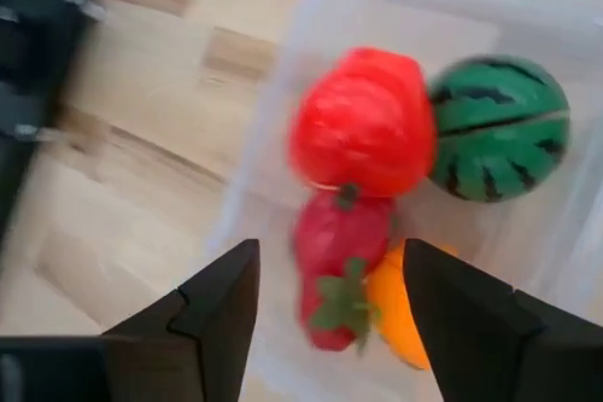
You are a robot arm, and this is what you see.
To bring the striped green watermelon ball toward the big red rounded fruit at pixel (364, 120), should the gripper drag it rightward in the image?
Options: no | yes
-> no
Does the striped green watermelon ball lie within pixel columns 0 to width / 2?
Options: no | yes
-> no
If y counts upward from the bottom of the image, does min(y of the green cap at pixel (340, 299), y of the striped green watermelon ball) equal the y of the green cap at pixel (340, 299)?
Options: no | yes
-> yes
